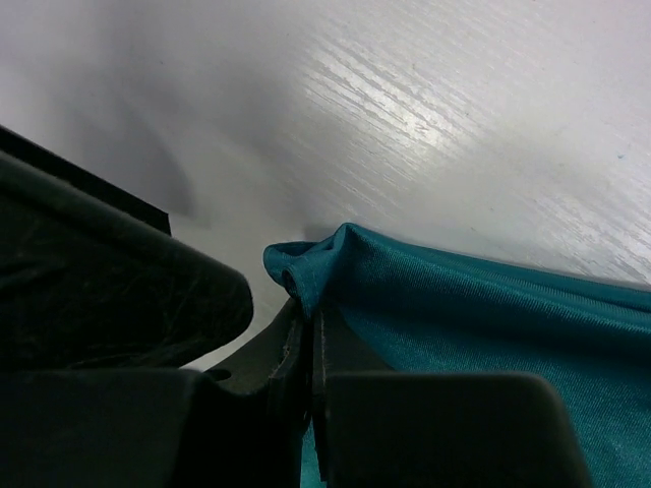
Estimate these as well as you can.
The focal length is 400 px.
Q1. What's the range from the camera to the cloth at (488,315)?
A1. 131 millimeters

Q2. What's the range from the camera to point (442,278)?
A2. 130 millimeters

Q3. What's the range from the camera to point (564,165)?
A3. 124 millimeters

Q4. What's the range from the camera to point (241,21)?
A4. 147 millimeters

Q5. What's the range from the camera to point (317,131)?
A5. 145 millimeters

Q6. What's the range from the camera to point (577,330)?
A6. 122 millimeters

